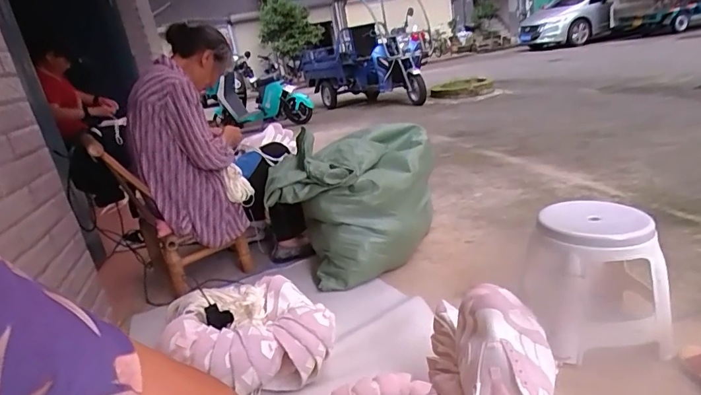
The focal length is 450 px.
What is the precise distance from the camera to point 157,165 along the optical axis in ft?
4.71

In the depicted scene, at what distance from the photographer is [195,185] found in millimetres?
1482

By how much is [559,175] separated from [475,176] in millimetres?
426

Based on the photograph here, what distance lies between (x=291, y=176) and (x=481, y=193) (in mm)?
1250

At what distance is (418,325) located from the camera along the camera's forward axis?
1.22 m

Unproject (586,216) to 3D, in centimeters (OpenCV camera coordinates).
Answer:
(55.8, 4.4, 105.6)

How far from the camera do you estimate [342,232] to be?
1.43 meters

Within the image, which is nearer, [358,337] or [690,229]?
[358,337]

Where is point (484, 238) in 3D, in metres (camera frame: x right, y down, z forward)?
(0.519, 0.157, 1.727)

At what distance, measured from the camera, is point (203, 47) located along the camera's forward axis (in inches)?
58.83

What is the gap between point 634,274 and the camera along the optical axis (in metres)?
1.21

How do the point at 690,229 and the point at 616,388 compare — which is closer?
the point at 616,388

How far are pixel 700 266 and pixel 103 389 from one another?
1.63 metres

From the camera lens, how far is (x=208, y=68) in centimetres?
153.9

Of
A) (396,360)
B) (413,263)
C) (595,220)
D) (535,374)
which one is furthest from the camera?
(413,263)

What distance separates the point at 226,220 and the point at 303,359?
0.68 meters

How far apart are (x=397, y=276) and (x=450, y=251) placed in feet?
0.72

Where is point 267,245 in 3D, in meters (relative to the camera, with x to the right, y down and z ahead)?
(-0.355, 0.203, 1.897)

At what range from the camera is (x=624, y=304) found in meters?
1.21

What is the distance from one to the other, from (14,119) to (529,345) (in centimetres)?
123.6

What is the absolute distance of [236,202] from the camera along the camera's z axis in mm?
1549

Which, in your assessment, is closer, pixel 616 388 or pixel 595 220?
pixel 616 388

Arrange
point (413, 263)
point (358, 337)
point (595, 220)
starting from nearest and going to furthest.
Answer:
point (595, 220) → point (358, 337) → point (413, 263)
